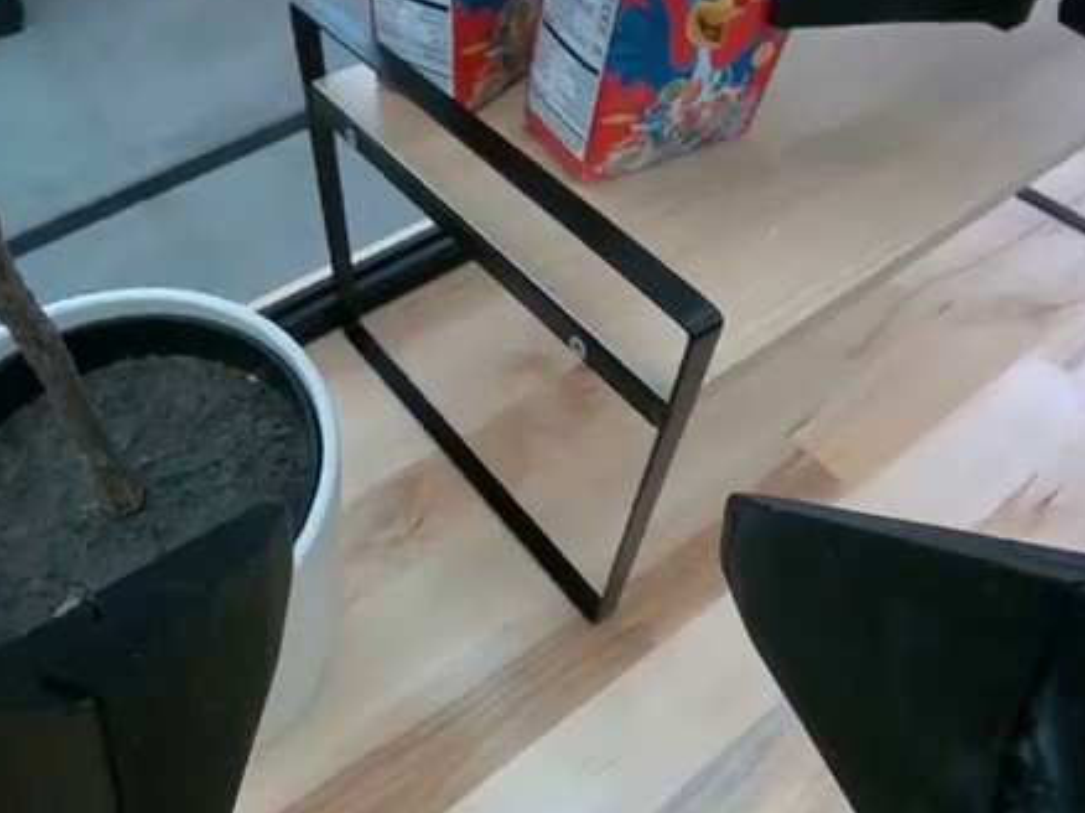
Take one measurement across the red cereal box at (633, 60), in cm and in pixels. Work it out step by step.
Physical size ≈ 8.1 cm
Edge pixels: (536, 60), (776, 60)
Apparent size = 776 − 536 = 240 px
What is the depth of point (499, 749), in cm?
30.5
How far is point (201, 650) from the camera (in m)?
0.077
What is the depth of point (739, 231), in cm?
25.9
